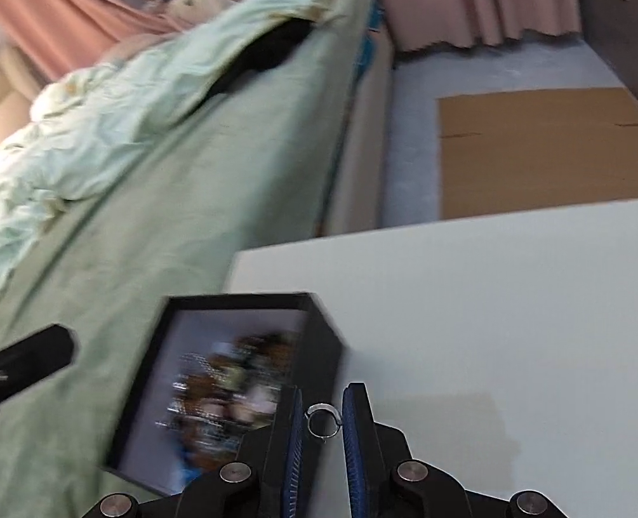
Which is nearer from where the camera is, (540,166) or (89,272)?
(89,272)

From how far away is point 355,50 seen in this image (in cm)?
82.0

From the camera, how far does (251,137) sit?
48.6cm

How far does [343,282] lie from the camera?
0.266 metres

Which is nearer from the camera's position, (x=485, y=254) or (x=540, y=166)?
(x=485, y=254)

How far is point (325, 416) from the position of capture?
0.131m

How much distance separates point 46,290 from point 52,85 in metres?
1.209

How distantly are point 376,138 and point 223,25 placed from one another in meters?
0.434

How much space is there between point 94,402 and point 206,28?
1.057m

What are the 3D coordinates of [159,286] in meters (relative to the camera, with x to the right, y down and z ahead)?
(-0.152, 0.024, 0.350)

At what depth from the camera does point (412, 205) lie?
927 millimetres

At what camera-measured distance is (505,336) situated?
0.644ft

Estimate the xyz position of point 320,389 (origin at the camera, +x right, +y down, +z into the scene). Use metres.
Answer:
(0.001, 0.068, 0.198)

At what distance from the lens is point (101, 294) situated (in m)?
0.386

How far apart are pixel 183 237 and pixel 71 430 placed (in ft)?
0.732

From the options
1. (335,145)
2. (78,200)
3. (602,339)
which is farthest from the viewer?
(78,200)

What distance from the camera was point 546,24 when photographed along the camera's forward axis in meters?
1.128

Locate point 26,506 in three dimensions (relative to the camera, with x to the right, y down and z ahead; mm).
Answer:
(-287, 230, 241)

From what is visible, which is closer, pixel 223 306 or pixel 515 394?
pixel 515 394

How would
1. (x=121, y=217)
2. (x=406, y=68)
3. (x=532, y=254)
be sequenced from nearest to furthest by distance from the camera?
(x=532, y=254), (x=121, y=217), (x=406, y=68)

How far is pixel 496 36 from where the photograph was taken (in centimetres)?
121.6

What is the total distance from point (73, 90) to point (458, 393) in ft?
4.975

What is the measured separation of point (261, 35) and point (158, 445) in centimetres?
68.3
